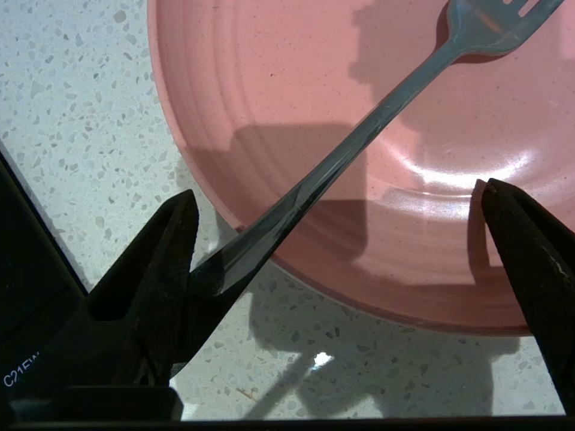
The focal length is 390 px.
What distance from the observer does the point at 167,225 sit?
4.12 inches

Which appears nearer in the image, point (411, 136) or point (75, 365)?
point (75, 365)

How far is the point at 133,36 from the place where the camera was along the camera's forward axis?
153mm

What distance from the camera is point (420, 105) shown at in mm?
127

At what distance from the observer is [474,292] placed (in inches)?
4.44

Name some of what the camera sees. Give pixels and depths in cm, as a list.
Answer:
- plate [518, 90]: 12.1 cm
- fork [351, 143]: 12.1 cm
- counter [70, 120]: 15.9 cm

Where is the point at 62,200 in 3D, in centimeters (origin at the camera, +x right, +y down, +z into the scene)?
(-9.1, -0.6, 16.1)

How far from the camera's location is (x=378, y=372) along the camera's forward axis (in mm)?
134

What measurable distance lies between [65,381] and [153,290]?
24 mm

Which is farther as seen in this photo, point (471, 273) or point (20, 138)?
point (20, 138)

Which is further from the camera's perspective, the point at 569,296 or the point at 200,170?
the point at 200,170

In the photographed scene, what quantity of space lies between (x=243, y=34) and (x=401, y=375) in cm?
13.0

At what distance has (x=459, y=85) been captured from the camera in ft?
0.410

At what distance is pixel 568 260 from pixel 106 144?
15.8 cm

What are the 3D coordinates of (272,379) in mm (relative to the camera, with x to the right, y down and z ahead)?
(-6, 60, 142)

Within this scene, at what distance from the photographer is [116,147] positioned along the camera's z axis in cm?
15.5

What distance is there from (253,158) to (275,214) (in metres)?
0.026

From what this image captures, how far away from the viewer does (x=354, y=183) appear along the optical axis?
130 mm
